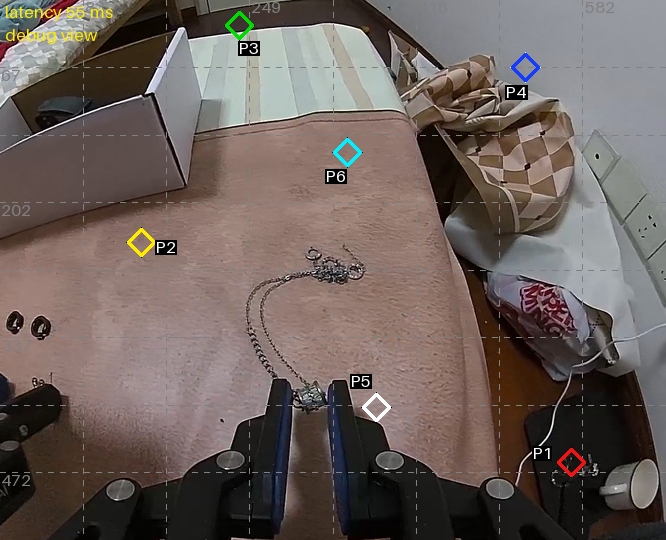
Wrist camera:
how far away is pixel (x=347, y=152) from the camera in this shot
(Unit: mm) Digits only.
228
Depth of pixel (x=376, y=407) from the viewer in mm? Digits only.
140
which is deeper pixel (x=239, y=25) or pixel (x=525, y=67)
pixel (x=239, y=25)
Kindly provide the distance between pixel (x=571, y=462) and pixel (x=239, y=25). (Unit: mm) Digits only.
2178
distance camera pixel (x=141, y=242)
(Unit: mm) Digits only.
184
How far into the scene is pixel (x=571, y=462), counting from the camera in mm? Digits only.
471
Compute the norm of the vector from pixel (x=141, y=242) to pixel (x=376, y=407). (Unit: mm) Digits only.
153
